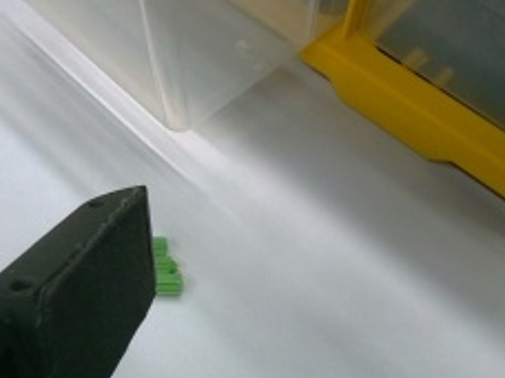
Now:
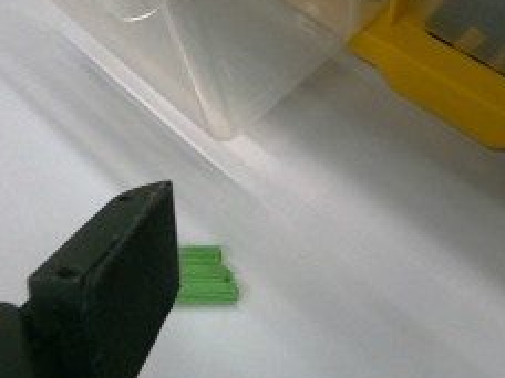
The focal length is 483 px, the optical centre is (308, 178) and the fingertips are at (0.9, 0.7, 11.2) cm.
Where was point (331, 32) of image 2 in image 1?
[286, 41]
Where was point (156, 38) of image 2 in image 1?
[127, 13]
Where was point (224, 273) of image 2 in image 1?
[169, 264]
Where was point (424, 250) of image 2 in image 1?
[368, 253]
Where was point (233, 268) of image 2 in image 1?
[179, 261]
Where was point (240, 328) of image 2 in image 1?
[183, 321]
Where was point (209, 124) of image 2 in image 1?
[165, 113]
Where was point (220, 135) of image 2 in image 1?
[175, 126]
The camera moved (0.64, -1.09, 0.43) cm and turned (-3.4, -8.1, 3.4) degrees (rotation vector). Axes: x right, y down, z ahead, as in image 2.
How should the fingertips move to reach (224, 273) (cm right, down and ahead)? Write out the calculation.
In image 1: (169, 264)
Lens distortion: small
With the camera's turn undone = (169, 264) rotated by (3.4, 8.1, -3.4) degrees = (246, 238)
Parallax in y = 238 - 273 = -35 px
Pixels from centre = 238 - 178 = 60 px
Depth = (focal length * move down - pixels from centre * move ahead) / parallax = (483 * (-1.09) - 60 * 0.43) / (-35) = (-526.47 - 25.8) / (-35) = -552.27 / (-35) = 15.8 cm
Right of the camera = (x - centre x) * depth / focal length = (224 - 308) * 15.8 / 483 = -2.7 cm
Down from the camera = (y - centre y) * depth / focal length = (273 - 178) * 15.8 / 483 = 3.1 cm
From the fingertips = (right, down, depth) - fingertips = (-2.7, 3.1, 15.8) - (0.9, 0.7, 11.2) = (-3.6, 2.4, 4.6) cm
Between the fingers? no
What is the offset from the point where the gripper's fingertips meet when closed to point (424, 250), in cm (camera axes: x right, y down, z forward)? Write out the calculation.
In image 1: (368, 253)
Lens distortion: small
With the camera's turn undone = (368, 253) rotated by (3.4, 8.1, -3.4) degrees = (442, 220)
Parallax in y = 220 - 250 = -30 px
Pixels from centre = 220 - 178 = 42 px
Depth = (focal length * move down - pixels from centre * move ahead) / parallax = (483 * (-1.09) - 42 * 0.43) / (-30) = (-526.47 - 18.06) / (-30) = -544.53 / (-30) = 18.2 cm
Right of the camera = (x - centre x) * depth / focal length = (424 - 308) * 18.2 / 483 = 4.4 cm
Down from the camera = (y - centre y) * depth / focal length = (250 - 178) * 18.2 / 483 = 2.7 cm
From the fingertips = (right, down, depth) - fingertips = (4.4, 2.7, 18.2) - (0.9, 0.7, 11.2) = (3.5, 2.0, 7.0) cm
Between the fingers? no
